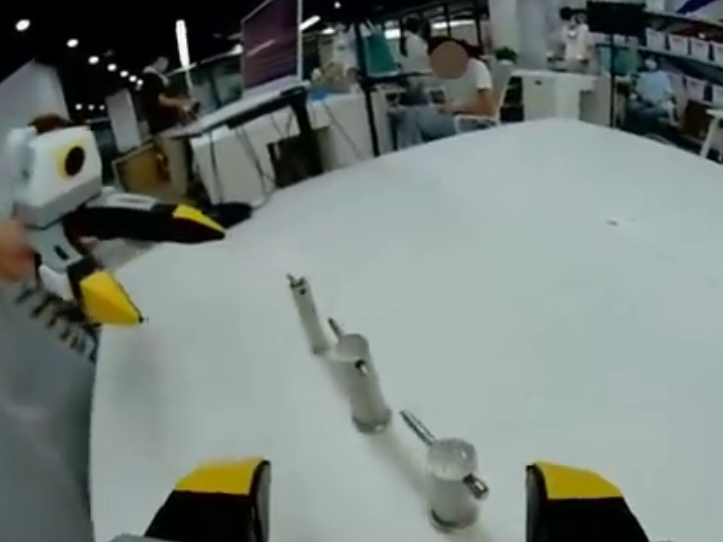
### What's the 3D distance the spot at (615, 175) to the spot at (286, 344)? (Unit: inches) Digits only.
22.2

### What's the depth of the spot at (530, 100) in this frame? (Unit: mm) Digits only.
2901

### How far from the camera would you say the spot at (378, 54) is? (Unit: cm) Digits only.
171.4

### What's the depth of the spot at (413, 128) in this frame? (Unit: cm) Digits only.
205.4

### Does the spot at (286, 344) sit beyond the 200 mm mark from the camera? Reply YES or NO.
YES

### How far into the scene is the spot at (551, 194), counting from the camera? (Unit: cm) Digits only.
45.5

